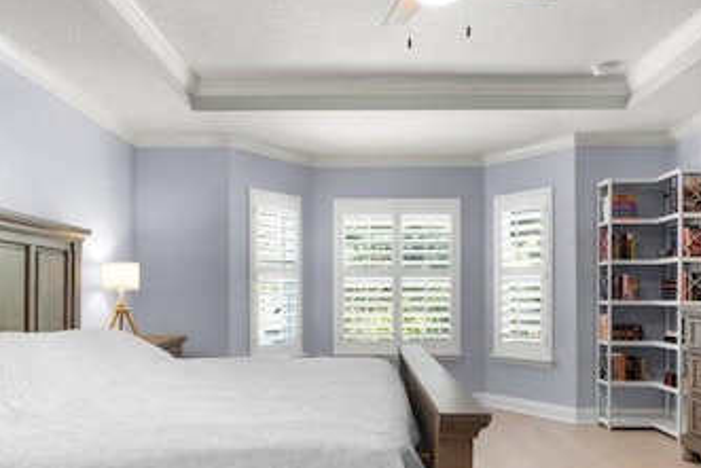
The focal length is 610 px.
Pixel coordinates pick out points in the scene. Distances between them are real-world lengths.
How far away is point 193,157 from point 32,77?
1.62 m

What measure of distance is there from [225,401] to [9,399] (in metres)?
0.72

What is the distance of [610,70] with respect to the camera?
4068 mm

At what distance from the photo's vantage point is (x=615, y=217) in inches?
187

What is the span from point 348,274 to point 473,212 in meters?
1.29

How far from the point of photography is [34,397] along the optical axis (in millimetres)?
2136

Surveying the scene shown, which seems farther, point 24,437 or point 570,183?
point 570,183

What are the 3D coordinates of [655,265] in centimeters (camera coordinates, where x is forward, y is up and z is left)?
(481, -26, -241)

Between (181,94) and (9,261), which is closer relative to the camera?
(9,261)

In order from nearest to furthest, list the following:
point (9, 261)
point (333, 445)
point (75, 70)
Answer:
point (333, 445), point (9, 261), point (75, 70)

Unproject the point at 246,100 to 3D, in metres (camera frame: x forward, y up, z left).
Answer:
(4.32, 0.91, 0.72)

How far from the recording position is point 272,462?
1670mm

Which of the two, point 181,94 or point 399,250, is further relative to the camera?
point 399,250

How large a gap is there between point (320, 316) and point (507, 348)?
172 cm

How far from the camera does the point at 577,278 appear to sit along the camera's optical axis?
493 centimetres

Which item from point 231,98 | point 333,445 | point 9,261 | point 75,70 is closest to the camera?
point 333,445

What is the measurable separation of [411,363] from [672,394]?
307cm

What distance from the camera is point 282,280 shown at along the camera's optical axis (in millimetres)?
5401

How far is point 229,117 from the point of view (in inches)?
175

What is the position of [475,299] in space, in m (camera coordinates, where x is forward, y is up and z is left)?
(5.64, -0.62, -1.17)

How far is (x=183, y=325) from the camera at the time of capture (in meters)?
4.89

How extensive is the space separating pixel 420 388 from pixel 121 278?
2.56 meters

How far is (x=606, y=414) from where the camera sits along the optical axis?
461 cm
